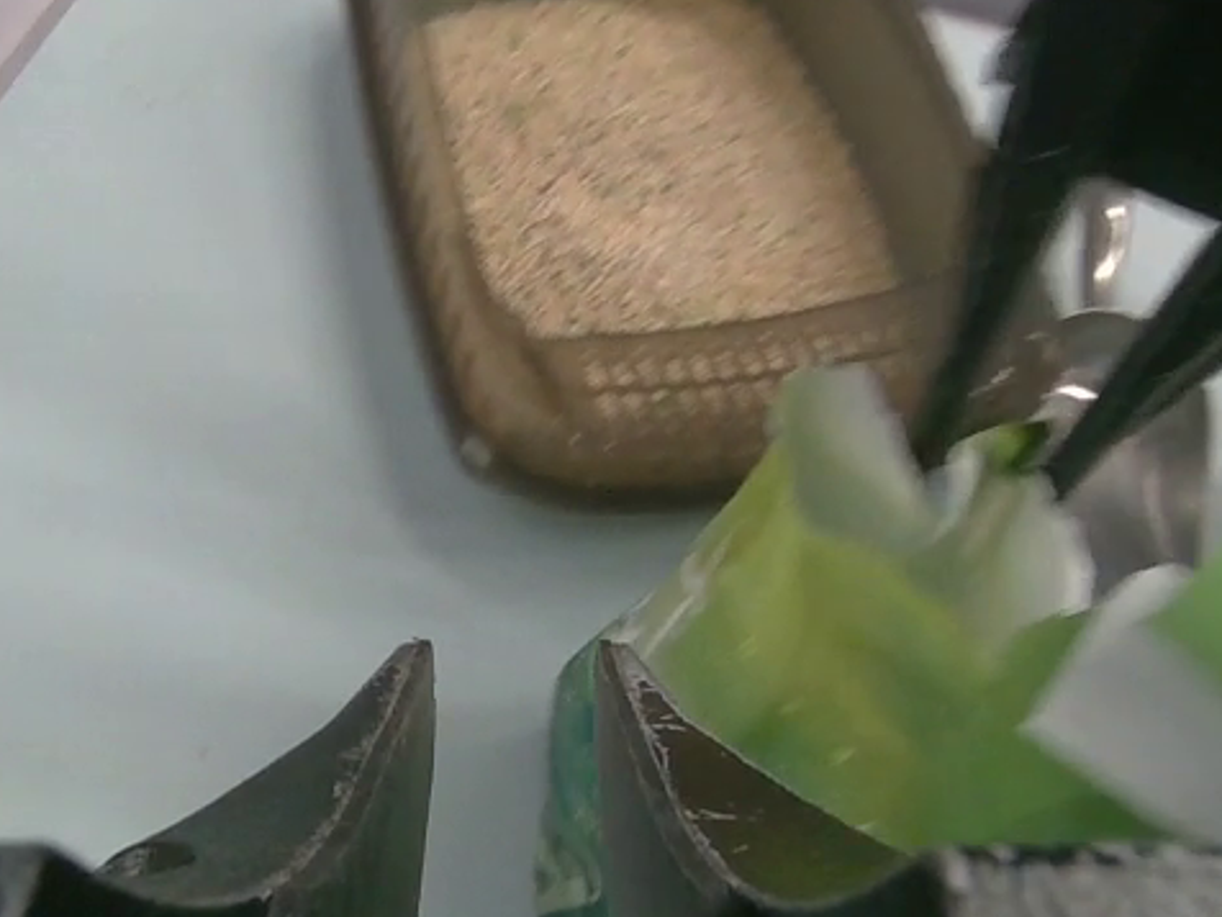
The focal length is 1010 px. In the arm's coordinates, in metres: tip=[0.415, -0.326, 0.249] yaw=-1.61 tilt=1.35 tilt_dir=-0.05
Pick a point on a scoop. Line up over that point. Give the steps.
Scoop: at (1141, 504)
Going straight down, the gripper lands at: (491, 888)
Offset right in the image ≈ 0.283 m
Offset up in the image ≈ 0.159 m
Image right, in the arm's axes = (cos(yaw), sin(yaw)) = (cos(-1.61), sin(-1.61)) = (-0.039, -0.999)
Image up, in the arm's axes = (-sin(yaw), cos(yaw)) = (0.999, -0.039)
Move = offset right * image right + offset up * image up = 0.283 * (-0.039, -0.999) + 0.159 * (0.999, -0.039) = (0.148, -0.289) m
Goal = tip + move = (0.415, -0.326) + (0.148, -0.289) = (0.563, -0.615) m
Length of the move = sqrt(0.148^2 + (-0.289)^2) = 0.325 m
Lined up already (within 0.02 m)? 0.325 >= 0.02, so no
